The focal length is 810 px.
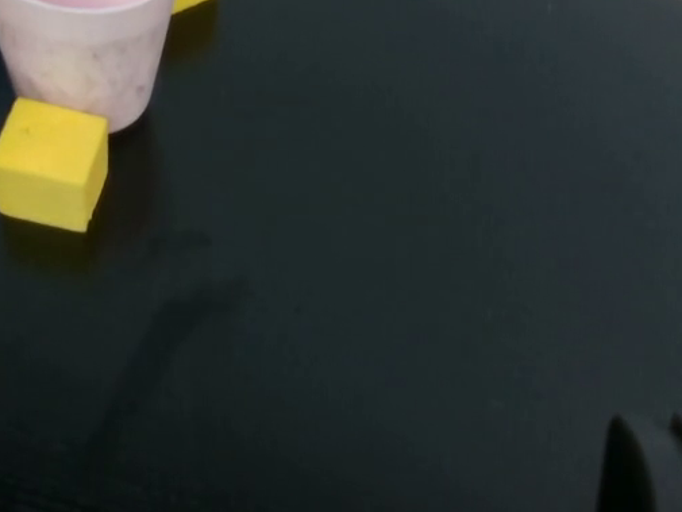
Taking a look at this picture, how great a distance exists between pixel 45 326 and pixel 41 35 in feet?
0.388

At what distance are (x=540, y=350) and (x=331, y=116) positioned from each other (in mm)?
166

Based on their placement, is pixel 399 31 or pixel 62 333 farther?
pixel 399 31

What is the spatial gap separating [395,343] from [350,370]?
0.089 ft

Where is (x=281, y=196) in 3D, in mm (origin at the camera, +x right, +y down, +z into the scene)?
(-30, -30, 406)

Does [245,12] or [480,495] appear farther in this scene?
[245,12]

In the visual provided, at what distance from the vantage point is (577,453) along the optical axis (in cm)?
37.0

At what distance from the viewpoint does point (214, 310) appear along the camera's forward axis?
0.362 m

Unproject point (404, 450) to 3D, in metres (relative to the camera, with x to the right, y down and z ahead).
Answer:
(0.027, 0.083, 0.349)

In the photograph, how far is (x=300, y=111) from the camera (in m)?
0.441

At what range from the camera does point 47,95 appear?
0.362 metres

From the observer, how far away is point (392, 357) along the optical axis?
0.372 metres

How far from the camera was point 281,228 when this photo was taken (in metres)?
0.395

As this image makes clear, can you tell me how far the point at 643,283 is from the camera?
437 millimetres

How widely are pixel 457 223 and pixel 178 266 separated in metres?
0.148

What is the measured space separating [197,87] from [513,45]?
0.208 meters

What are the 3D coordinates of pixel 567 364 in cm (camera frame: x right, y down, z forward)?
(10.9, 5.2, 39.5)

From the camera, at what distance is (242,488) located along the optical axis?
1.058 ft

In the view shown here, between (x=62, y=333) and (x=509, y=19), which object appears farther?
(x=509, y=19)

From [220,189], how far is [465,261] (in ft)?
0.419

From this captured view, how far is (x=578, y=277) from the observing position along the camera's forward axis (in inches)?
16.82
